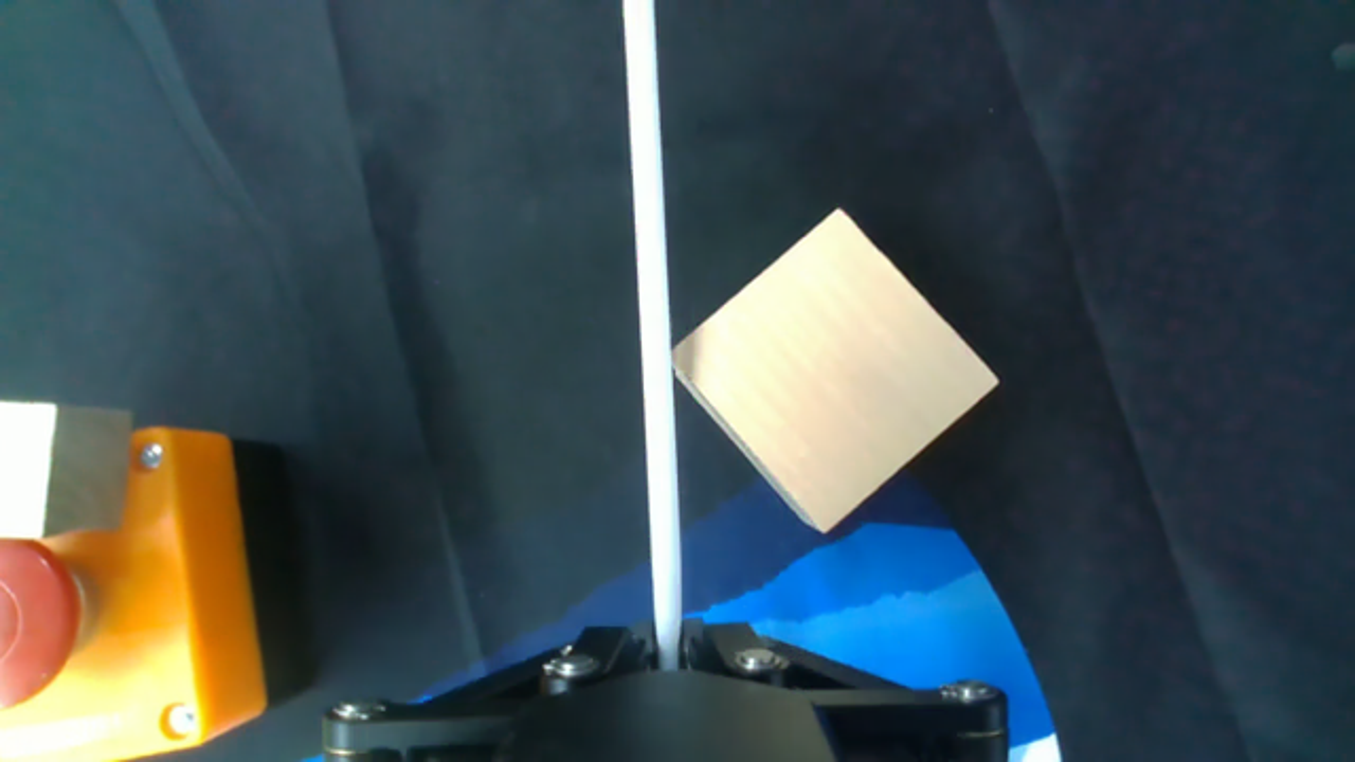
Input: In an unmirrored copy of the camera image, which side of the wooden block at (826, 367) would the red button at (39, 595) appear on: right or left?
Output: left
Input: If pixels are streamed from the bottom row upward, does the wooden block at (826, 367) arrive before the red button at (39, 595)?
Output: no
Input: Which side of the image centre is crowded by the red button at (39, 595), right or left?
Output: left
